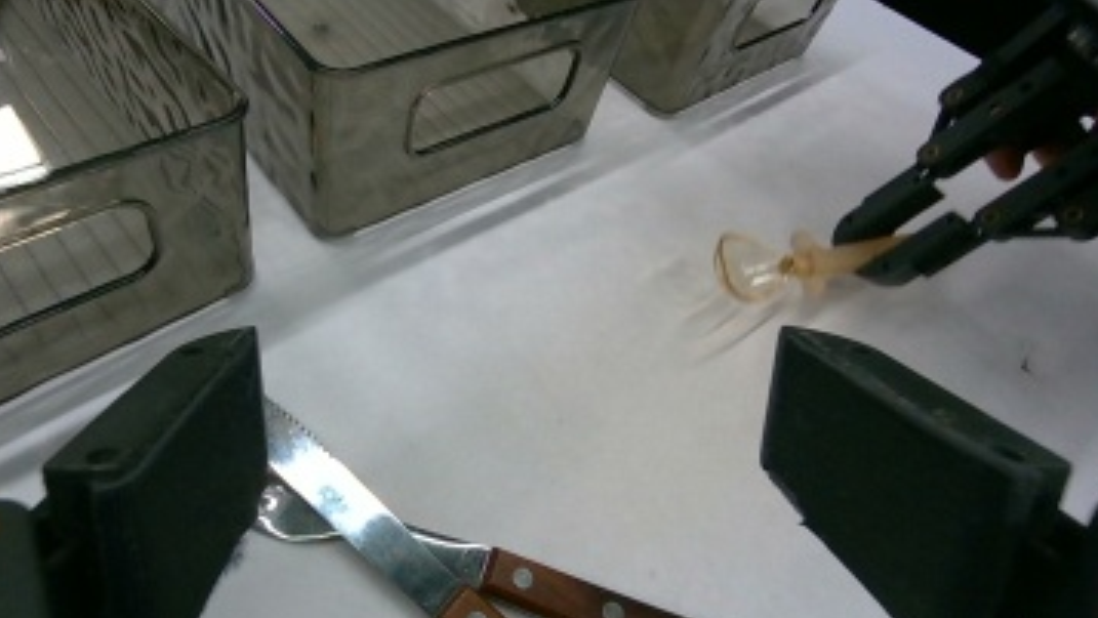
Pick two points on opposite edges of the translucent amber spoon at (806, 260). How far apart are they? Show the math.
Real size ≈ 2.5 cm
Opposite edges: (806, 234), (808, 290)
Apparent size = √((808 - 806)² + (290 - 234)²) = 56 px
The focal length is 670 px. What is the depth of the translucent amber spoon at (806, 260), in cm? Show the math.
Depth = focal length × real size / apparent size = 670 × 2.5 / 56 = 29.9 cm
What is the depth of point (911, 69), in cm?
43.7
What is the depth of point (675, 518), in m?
0.216
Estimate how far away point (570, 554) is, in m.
0.203
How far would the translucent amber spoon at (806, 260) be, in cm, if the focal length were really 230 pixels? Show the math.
Depth = focal length × real size / apparent size = 230 × 2.5 / 56 = 10.3 cm
